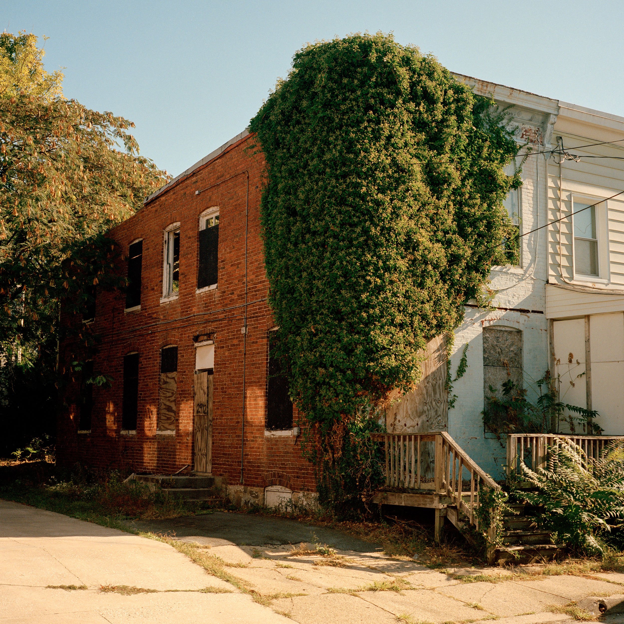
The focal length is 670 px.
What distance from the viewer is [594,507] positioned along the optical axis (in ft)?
29.5

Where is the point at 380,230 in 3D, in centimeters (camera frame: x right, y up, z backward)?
(113, 134, -1103)

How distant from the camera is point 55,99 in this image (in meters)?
18.7

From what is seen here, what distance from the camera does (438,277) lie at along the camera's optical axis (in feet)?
38.0

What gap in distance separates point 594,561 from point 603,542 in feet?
1.32

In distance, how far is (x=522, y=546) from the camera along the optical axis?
8602 millimetres

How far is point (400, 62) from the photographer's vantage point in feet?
38.4

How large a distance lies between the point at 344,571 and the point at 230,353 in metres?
7.26

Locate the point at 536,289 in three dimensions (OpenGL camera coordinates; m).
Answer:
(4.54, 0.46, -13.55)

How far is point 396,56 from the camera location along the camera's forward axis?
11.7m

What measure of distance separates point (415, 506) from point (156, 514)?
15.8 ft

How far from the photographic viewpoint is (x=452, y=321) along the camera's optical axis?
464 inches

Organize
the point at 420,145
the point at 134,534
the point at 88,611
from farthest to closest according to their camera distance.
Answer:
the point at 420,145 > the point at 134,534 > the point at 88,611

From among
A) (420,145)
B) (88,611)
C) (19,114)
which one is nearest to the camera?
(88,611)

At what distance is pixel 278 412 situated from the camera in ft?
42.4

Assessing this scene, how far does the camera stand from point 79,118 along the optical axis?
1825 cm

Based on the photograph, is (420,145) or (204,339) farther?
(204,339)

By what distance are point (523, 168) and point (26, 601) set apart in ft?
38.3

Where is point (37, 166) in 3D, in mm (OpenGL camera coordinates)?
(-6788, 3596, -16531)

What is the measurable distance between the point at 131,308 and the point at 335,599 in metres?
13.5

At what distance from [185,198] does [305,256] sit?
21.2 ft

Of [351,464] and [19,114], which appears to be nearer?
[351,464]

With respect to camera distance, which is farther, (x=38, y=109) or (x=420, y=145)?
(x=38, y=109)
